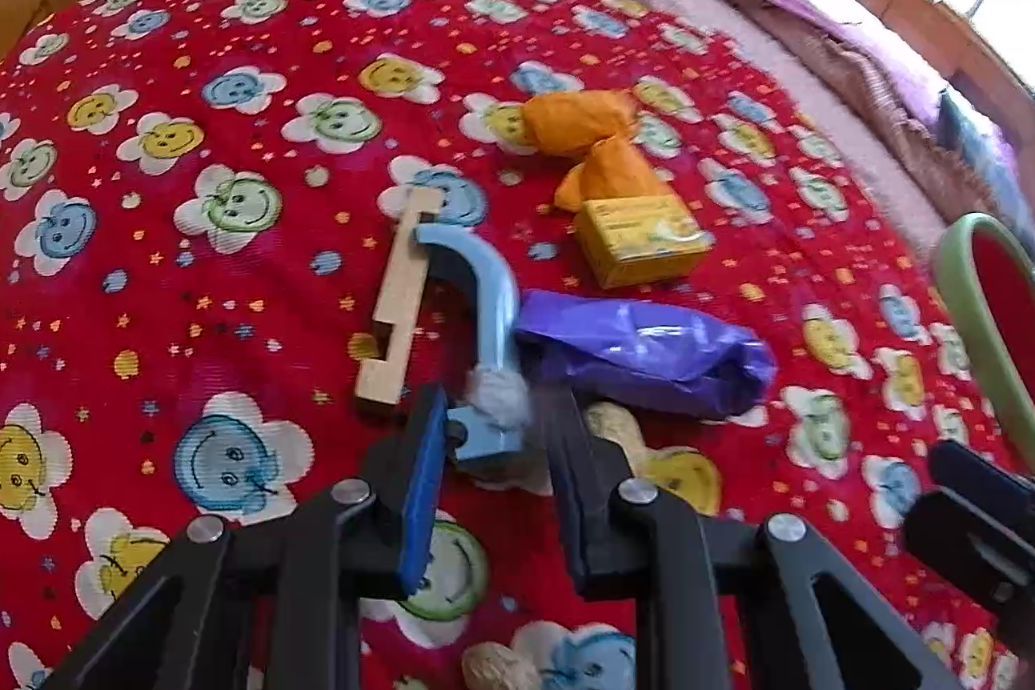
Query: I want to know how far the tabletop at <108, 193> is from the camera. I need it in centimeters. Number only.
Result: 13.8
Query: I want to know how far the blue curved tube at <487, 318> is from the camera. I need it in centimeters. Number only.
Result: 12.9
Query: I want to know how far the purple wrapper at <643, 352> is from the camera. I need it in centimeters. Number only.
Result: 12.3
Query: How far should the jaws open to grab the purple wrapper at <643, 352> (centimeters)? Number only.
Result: 2.9
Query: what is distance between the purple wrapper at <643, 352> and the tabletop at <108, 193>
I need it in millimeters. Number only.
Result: 190
